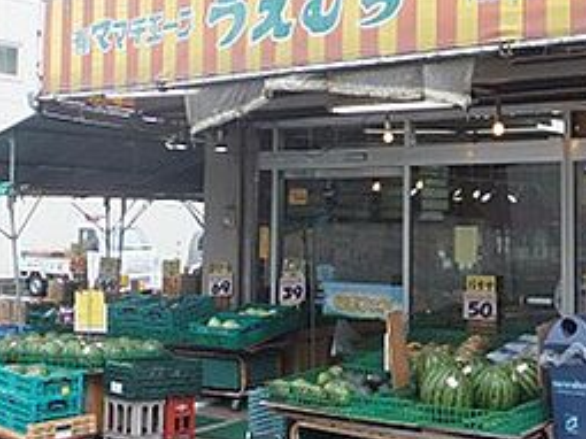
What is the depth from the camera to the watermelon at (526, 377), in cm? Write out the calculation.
Edge pixels: (524, 358), (533, 397)
True span parallel to the image plane ≈ 29.9 cm
Apparent span = √((533 - 524)² + (397 - 358)²) = 40 px
Focal length ≈ 980 px
Distance = focal length × true span / apparent span = 980 × 29.9 / 40 = 732.5 cm
